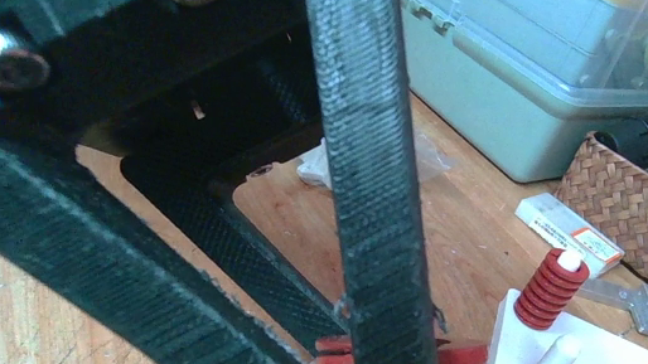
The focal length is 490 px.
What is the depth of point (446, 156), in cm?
52.9
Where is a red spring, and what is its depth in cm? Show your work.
Pixel: (551, 287)
Endpoints: (533, 277), (567, 303)
Size in the image = √((567 - 533)² + (303 - 277)²) = 43 px
Physical size ≈ 2.8 cm
Depth = focal length × physical size / size in the image = 490 × 2.8 / 43 = 31.9 cm
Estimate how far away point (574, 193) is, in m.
0.481
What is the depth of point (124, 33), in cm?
5.3
